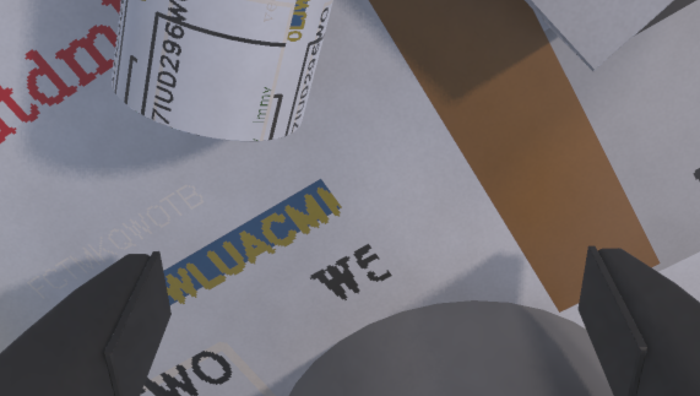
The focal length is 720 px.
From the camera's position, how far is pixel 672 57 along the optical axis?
0.466 feet

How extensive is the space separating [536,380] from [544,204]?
0.04 metres

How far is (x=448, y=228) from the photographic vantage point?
0.524ft

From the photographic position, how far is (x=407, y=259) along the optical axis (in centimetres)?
16.3

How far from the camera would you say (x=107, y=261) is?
6.40 inches

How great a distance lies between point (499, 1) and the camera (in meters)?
0.14

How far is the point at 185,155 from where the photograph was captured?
0.15 metres

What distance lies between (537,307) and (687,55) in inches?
2.55

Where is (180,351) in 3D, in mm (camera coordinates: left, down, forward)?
(41, 37, 175)

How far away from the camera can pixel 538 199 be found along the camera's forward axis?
0.513 ft

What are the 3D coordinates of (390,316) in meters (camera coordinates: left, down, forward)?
(-0.010, 0.028, 0.170)

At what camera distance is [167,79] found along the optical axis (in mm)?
110

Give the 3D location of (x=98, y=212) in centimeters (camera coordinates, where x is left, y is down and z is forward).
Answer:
(5.4, 0.3, 15.7)

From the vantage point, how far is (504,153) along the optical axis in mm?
151

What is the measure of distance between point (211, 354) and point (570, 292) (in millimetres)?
87
